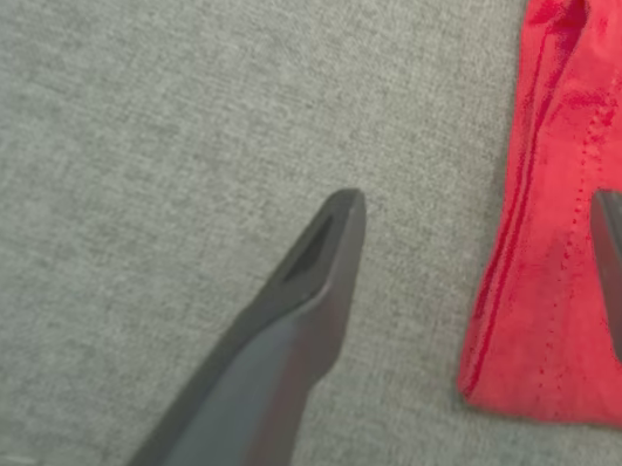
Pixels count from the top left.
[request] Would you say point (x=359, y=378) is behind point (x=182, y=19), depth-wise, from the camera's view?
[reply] No.
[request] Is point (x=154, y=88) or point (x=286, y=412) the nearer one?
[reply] Point (x=286, y=412).
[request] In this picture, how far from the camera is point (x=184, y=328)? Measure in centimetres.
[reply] ~11.7 centimetres.
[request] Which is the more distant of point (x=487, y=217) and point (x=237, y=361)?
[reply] Point (x=487, y=217).
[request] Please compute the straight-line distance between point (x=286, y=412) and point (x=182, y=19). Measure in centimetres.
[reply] ~9.5 centimetres.
